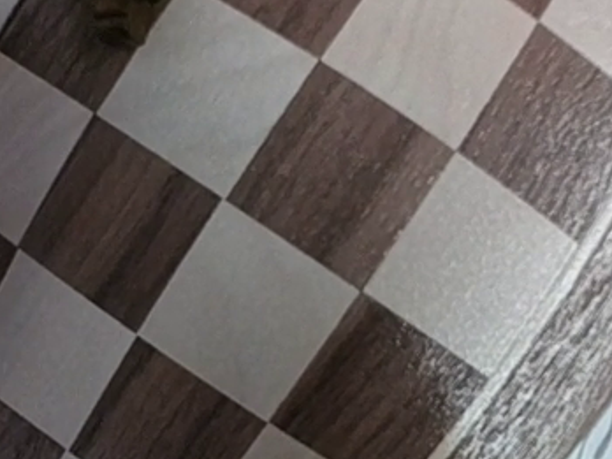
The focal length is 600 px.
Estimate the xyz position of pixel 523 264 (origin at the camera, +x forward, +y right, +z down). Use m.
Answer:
(0.106, 0.040, 0.006)

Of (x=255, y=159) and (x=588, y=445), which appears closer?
(x=255, y=159)

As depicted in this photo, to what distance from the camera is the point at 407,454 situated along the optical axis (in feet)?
0.355

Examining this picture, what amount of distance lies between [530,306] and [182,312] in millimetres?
65

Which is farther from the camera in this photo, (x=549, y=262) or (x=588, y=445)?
(x=588, y=445)

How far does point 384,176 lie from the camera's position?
0.348 feet

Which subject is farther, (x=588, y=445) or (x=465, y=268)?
(x=588, y=445)

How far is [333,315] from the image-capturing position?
0.353 ft

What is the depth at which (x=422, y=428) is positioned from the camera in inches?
4.25

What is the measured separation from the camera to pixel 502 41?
104mm

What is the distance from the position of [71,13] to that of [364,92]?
59mm

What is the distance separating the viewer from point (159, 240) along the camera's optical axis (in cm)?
10.8

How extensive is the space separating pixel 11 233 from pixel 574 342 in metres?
0.112

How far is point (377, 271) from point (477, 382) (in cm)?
2.9

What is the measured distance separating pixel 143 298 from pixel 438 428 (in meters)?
0.061

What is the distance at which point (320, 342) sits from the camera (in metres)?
0.108

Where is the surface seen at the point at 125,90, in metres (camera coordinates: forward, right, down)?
(0.107, -0.033, -0.026)

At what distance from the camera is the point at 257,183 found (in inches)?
4.21

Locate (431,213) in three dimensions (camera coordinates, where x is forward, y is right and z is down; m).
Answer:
(0.106, 0.022, -0.003)

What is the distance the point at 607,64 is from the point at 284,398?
0.089 metres

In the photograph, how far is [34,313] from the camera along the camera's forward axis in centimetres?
10.9
